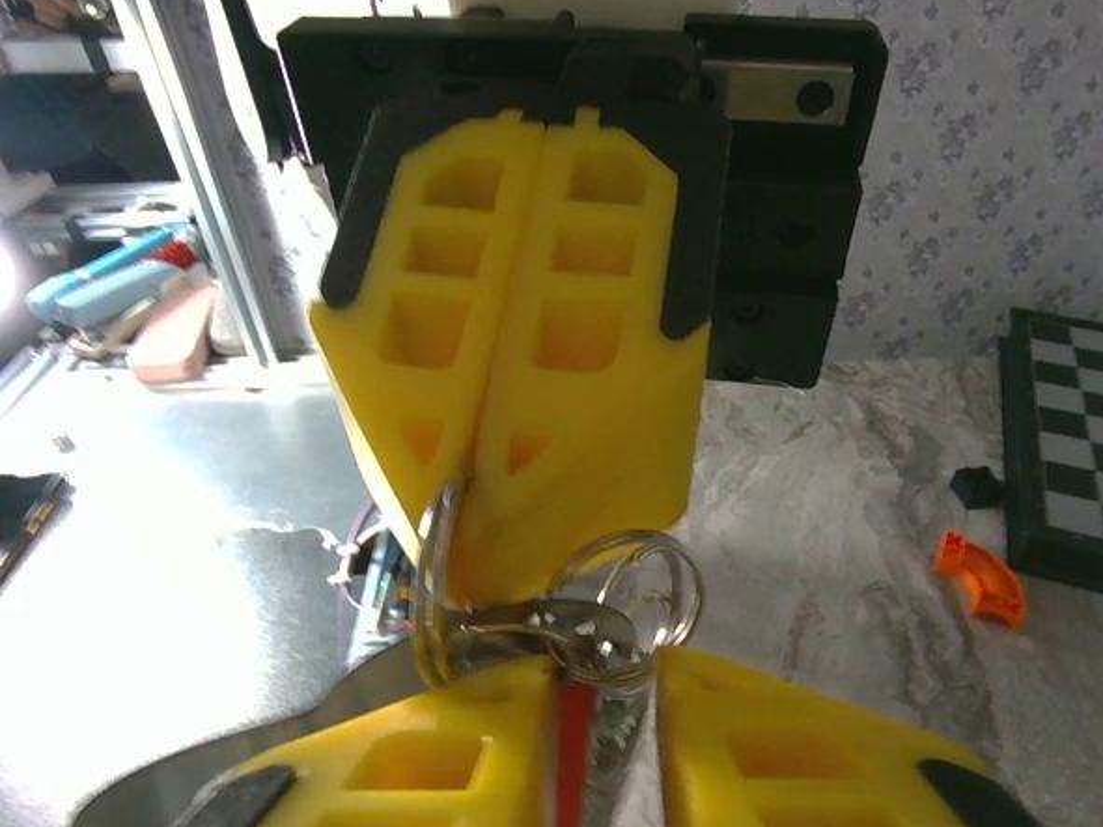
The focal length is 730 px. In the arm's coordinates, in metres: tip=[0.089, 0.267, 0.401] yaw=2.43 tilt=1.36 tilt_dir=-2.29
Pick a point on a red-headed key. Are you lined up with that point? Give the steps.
Red-headed key: pixel (568, 766)
Going straight down, the gripper lands at: (608, 685)
Offset right in the picture ≈ -0.005 m
Offset up in the picture ≈ -0.006 m
Picture right, in the arm's axes = (cos(yaw), sin(yaw)) = (cos(2.43), sin(2.43)) = (-0.757, 0.653)
Picture up, in the arm's axes = (-sin(yaw), cos(yaw)) = (-0.653, -0.757)
Move = offset right × picture right + offset up × picture up = -0.005 × (-0.757, 0.653) + (-0.006) × (-0.653, -0.757) = (0.008, 0.001) m
New position = tip + move = (0.089, 0.267) + (0.008, 0.001) = (0.097, 0.268) m
Distance to move = √(0.008² + 0.001²) = 0.008 m
Lined up (within 0.02 m)? 0.008 < 0.02, so yes
